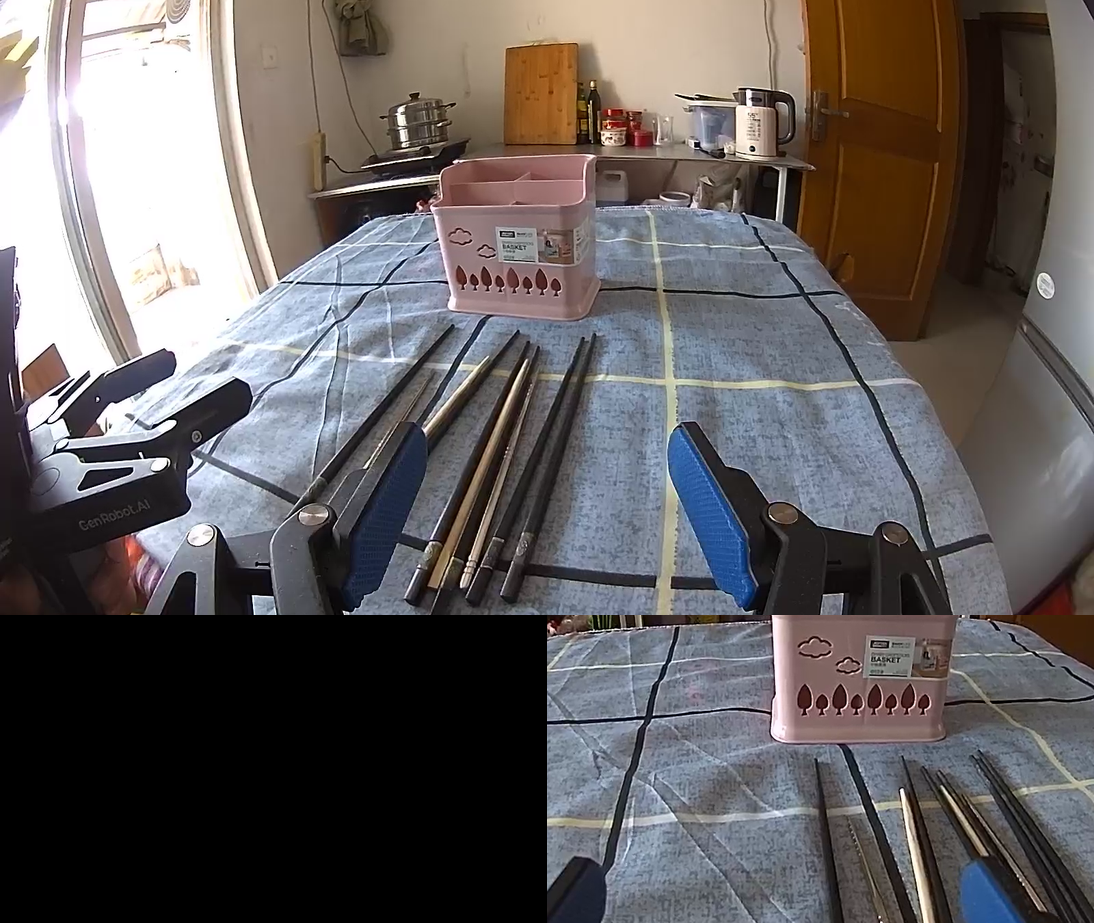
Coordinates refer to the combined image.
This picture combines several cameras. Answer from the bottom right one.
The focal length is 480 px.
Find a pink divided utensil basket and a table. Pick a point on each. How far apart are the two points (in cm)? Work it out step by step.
Pink divided utensil basket: pixel (861, 653), depth: about 35.7 cm
Table: pixel (631, 894), depth: about 23.4 cm
Gap in the image plane: about 20.1 cm
Depth gap = 35.7 - 23.4 = 12.3 cm
Straight-line distance = sqrt(gap in the image plane^2 + depth gap^2) = sqrt(20.1^2 + 12.3^2) = 23.6 cm
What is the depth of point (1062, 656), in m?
0.592
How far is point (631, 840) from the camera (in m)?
0.275
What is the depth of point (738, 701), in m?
0.455
